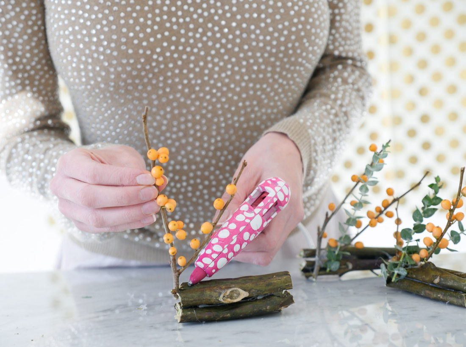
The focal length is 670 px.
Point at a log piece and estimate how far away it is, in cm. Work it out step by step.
Pixel: (235, 309)
Opposite edges: (175, 317), (293, 300)
Size in the image = sqrt((293 - 175)^2 + (317 - 300)^2) = 119 px
Actual size ≈ 10.3 cm
Depth = focal length * actual size / size in the image = 670 * 10.3 / 119 = 58.0 cm
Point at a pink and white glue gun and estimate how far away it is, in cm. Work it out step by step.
Pixel: (242, 228)
Opposite edges: (189, 284), (284, 181)
Size in the image = sqrt((284 - 189)^2 + (284 - 181)^2) = 140 px
Actual size ≈ 12.5 cm
Depth = focal length * actual size / size in the image = 670 * 12.5 / 140 = 59.8 cm
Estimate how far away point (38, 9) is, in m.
0.843
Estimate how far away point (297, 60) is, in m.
0.873
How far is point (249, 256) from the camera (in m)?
0.665
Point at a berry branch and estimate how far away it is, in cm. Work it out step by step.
Pixel: (172, 205)
Opposite edges: (145, 106), (176, 296)
Size in the image = sqrt((176 - 145)^2 + (296 - 106)^2) = 193 px
Actual size ≈ 16.4 cm
Depth = focal length * actual size / size in the image = 670 * 16.4 / 193 = 56.9 cm
